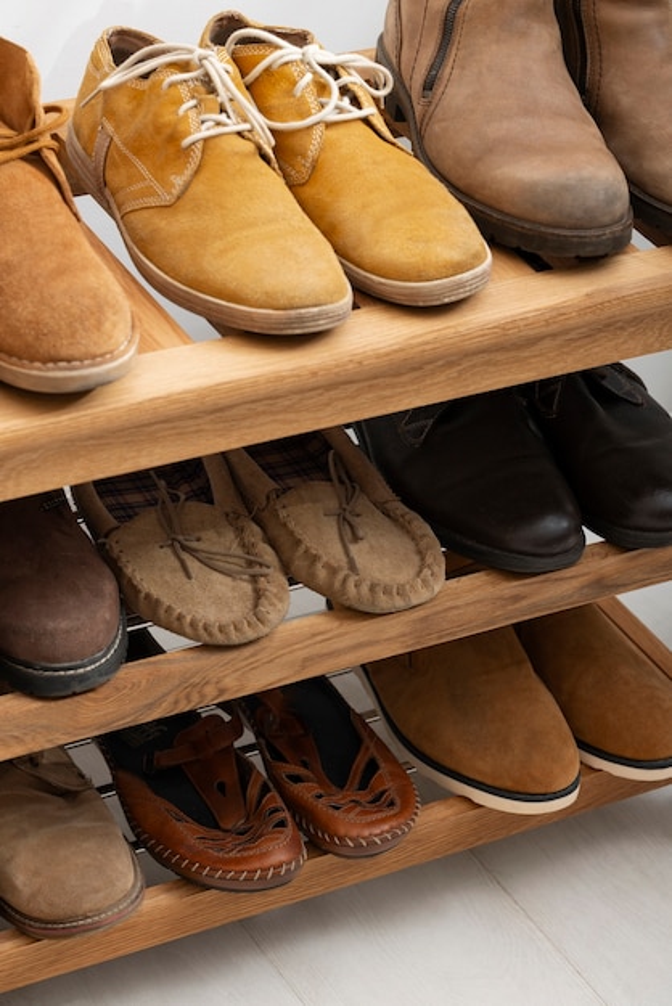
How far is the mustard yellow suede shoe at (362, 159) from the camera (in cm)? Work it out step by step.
Edges: (237, 13), (420, 308)
Actual size across the line of sight ~ 33.3 cm
Size in the image = sqrt((420 - 237)**2 + (308 - 13)**2) = 347 px
Focal length ~ 2520 px
Distance = focal length * actual size / size in the image = 2520 * 33.3 / 347 = 241.8 cm
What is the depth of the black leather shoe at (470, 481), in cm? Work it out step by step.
Edges: (435, 404), (526, 575)
Actual size across the line of sight ~ 20.5 cm
Size in the image = sqrt((526 - 435)**2 + (575 - 404)**2) = 194 px
Distance = focal length * actual size / size in the image = 2520 * 20.5 / 194 = 266.3 cm
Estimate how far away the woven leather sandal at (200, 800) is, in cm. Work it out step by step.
Edges: (162, 719), (248, 891)
Actual size across the line of sight ~ 20.3 cm
Size in the image = sqrt((248 - 162)**2 + (891 - 719)**2) = 192 px
Distance = focal length * actual size / size in the image = 2520 * 20.3 / 192 = 266.4 cm
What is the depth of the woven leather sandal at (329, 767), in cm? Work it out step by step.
Edges: (283, 687), (385, 851)
Actual size across the line of sight ~ 20.9 cm
Size in the image = sqrt((385 - 283)**2 + (851 - 687)**2) = 193 px
Distance = focal length * actual size / size in the image = 2520 * 20.9 / 193 = 272.9 cm
